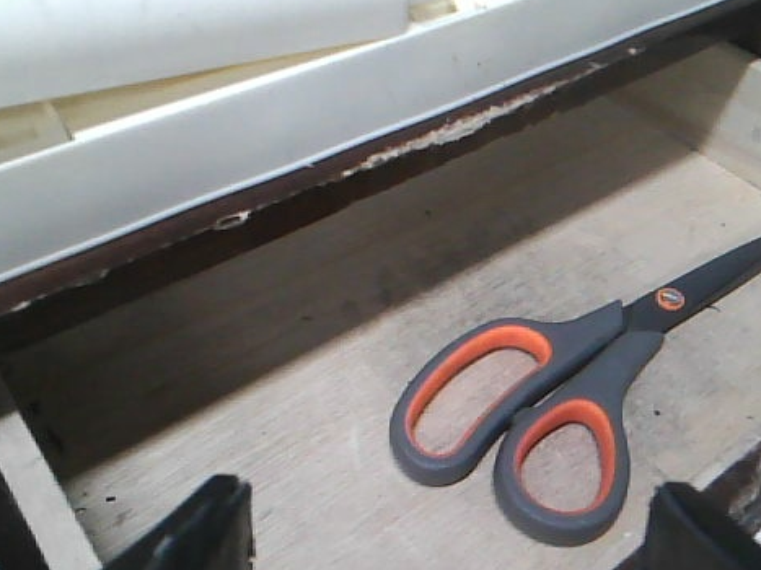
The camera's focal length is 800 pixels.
**Question:** Does reaching the white roll at [33, 21] with the camera take a longer move than reaching the scissors at [590, 355]?
**Answer:** no

**Question:** If this scene were split into depth-ordered layers for compositing, would the layer for the scissors at [590, 355] sit above the layer for the white roll at [33, 21]?
**Answer:** no

**Question:** If the image were flipped top-to-bottom, would the scissors at [590, 355] lie to the right or left of the white roll at [33, 21]?
**Answer:** right

**Question:** In standard image pixel coordinates, would the check x(the white roll at [33, 21]) < x(the scissors at [590, 355]) pass?
**Answer:** yes

**Question:** If the image is revealed gradually from the bottom up, which of the scissors at [590, 355] or the white roll at [33, 21] appears first?
**Answer:** the scissors

